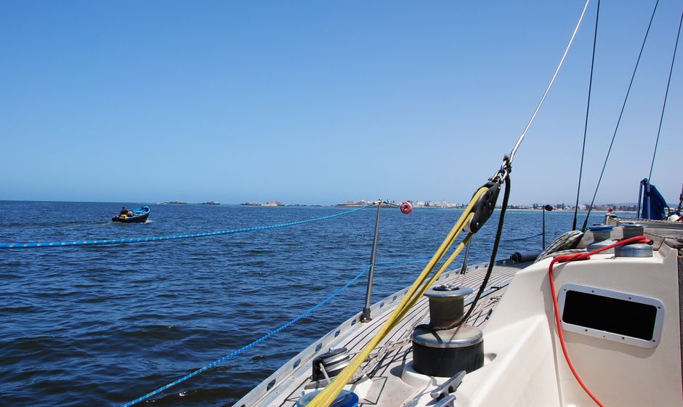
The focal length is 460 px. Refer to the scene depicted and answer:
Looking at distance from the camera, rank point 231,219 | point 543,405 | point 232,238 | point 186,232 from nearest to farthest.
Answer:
point 543,405 < point 232,238 < point 186,232 < point 231,219

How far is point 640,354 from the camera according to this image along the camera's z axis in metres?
2.75

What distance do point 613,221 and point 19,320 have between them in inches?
441

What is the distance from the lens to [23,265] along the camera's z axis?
1670 centimetres

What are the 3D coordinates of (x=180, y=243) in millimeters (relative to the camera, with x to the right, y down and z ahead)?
(-9051, 2268, 25828)

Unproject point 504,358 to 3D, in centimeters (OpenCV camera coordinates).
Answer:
(92, 87, 258)

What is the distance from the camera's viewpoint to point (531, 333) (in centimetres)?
290

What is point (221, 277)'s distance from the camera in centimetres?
1436

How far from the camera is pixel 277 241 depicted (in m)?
28.3

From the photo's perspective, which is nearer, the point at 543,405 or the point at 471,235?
the point at 471,235

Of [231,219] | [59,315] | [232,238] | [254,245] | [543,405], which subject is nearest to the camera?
[543,405]

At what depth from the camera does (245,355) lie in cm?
753

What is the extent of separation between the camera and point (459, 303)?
104 inches

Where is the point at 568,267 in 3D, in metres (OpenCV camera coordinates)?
(1.46, 0.41, 2.96)

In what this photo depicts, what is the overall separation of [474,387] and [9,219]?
205 ft

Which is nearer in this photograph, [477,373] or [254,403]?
[477,373]

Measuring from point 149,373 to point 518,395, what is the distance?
5.81 metres

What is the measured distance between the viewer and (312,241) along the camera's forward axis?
93.7ft

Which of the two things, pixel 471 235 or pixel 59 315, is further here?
pixel 59 315

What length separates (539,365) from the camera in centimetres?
287

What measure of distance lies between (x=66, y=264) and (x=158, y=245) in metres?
7.80

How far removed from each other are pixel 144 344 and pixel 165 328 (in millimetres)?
796

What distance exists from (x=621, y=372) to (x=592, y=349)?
20 centimetres
